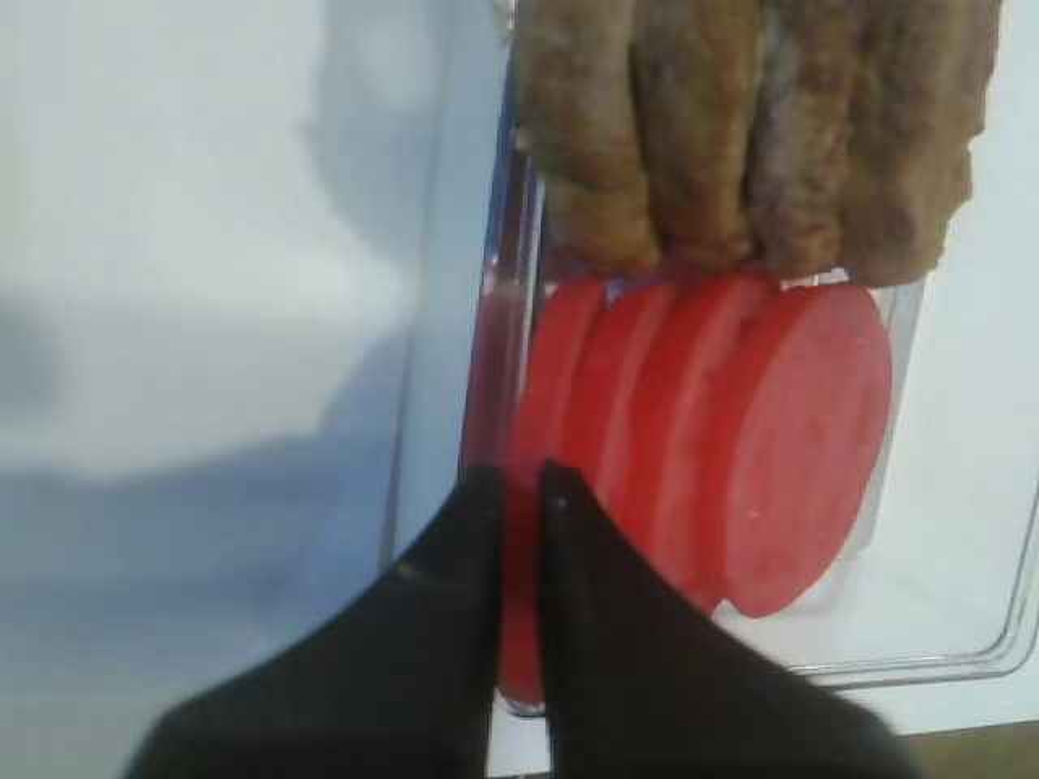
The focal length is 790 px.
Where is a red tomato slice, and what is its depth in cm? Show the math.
Location: (799, 421)
Endpoints: (745, 612), (837, 284)
Span in the image = √((837 - 745)² + (612 - 284)²) = 341 px
Physical span ≈ 7.4 cm
Depth = focal length · physical span / span in the image = 790 · 7.4 / 341 = 17.1 cm
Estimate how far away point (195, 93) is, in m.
0.156
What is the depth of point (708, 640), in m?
0.071
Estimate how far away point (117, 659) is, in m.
0.177
